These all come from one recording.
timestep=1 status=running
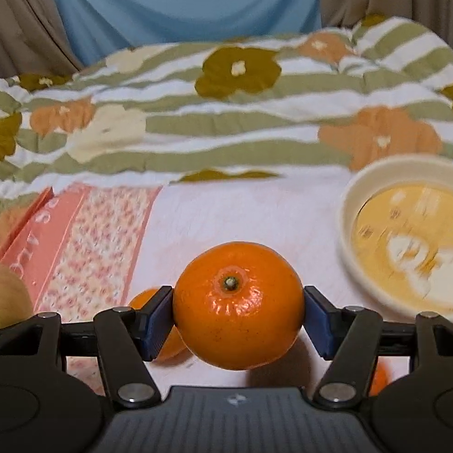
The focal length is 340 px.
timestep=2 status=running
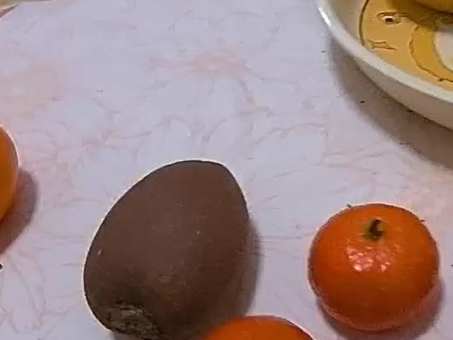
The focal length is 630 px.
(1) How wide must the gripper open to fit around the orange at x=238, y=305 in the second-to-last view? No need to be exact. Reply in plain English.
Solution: From the image, the width of the orange at x=238, y=305 in the second-to-last view is estimated at 2 inches.
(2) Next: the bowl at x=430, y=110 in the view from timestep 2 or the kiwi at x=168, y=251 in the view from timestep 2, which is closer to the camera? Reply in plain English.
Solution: Out of the bowl at x=430, y=110 in the view from timestep 2 and the kiwi at x=168, y=251 in the view from timestep 2, closest to the camera is the kiwi.
